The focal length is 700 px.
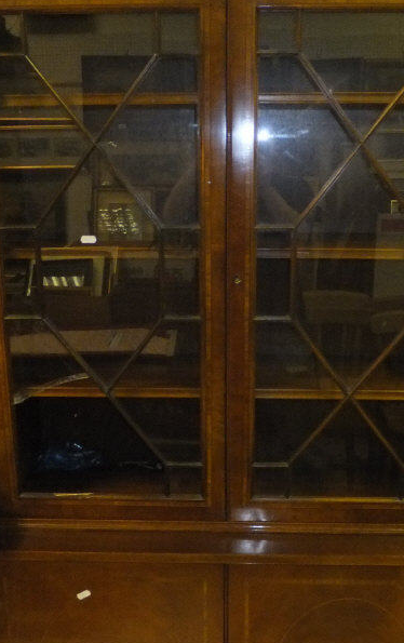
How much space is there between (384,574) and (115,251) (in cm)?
90

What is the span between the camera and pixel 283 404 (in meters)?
1.52

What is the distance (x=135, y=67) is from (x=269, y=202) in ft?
1.20

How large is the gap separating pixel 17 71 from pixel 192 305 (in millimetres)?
561

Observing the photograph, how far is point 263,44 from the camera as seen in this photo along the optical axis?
53.0 inches

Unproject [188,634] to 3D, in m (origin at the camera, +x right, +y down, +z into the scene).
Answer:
(-0.03, 0.70, 1.53)

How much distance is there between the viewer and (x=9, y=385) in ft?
4.90

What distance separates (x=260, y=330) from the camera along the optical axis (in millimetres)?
1458

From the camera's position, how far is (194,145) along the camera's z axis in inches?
55.9

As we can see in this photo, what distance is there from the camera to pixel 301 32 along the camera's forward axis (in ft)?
4.39

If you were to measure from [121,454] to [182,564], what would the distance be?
0.33 meters

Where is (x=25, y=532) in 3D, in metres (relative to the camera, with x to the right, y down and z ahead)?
(-0.39, 0.47, 1.55)

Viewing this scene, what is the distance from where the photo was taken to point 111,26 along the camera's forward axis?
1402 millimetres

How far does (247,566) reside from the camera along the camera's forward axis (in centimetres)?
147

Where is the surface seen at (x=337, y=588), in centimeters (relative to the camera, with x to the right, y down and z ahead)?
(29, 58, 148)

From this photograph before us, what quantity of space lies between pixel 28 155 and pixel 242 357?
59 centimetres

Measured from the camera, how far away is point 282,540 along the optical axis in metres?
1.49

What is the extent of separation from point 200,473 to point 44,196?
0.67 m
